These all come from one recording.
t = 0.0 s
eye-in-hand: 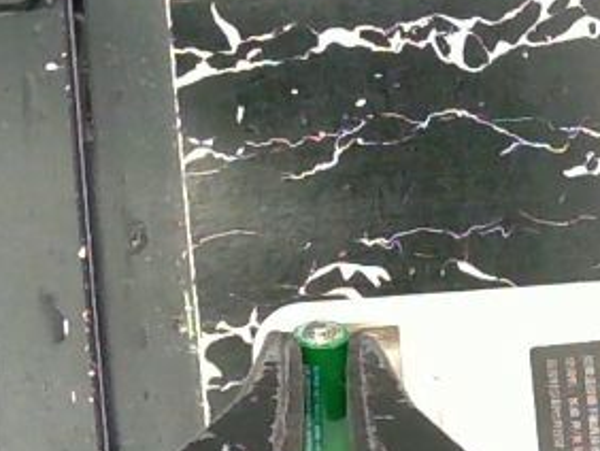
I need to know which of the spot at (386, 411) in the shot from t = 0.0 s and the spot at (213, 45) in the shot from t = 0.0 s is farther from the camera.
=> The spot at (213, 45) in the shot from t = 0.0 s.
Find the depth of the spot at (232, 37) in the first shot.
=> 37.3 cm.
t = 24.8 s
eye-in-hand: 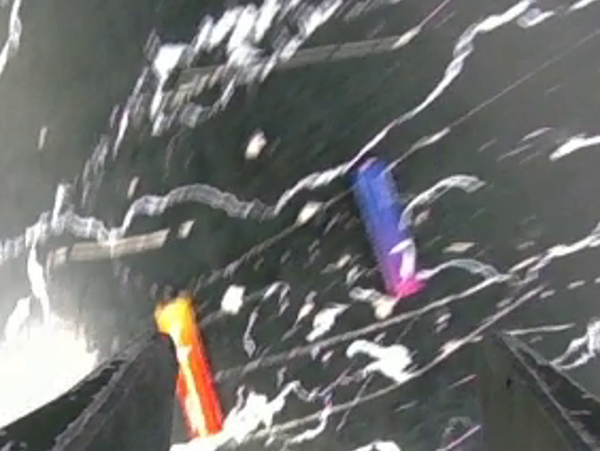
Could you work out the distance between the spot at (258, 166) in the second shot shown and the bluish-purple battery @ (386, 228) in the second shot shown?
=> 4.4 cm.
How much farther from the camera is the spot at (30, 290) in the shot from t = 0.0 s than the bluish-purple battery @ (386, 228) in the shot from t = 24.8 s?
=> 8.6 cm.
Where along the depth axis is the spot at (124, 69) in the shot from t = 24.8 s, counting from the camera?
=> 25.6 cm.
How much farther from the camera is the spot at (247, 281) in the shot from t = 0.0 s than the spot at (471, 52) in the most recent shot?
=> 8.5 cm.
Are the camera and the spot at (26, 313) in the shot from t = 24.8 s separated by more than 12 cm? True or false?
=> True.
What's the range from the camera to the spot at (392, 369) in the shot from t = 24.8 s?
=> 27.1 cm.
